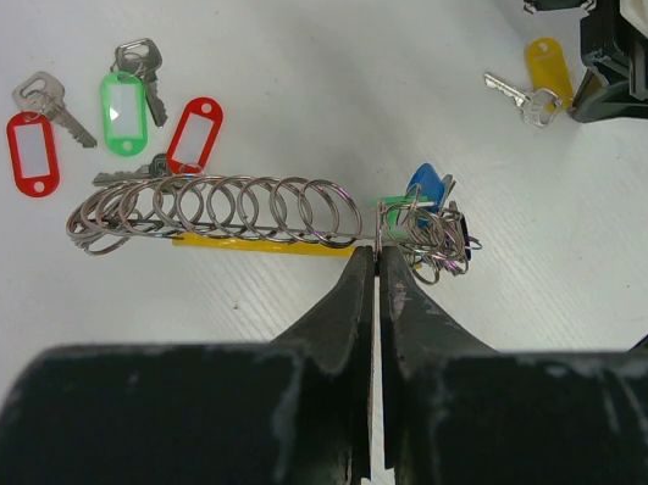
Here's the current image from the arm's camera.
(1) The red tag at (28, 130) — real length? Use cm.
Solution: Around 4.9 centimeters.
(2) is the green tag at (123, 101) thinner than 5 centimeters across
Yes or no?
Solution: Yes.
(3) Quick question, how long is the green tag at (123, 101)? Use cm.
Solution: Around 4.9 centimeters.
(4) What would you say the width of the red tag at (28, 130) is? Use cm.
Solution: Around 2.4 centimeters.
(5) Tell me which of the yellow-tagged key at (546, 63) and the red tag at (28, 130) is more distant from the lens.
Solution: The yellow-tagged key.
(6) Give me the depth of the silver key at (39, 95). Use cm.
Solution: Around 26.9 centimeters.
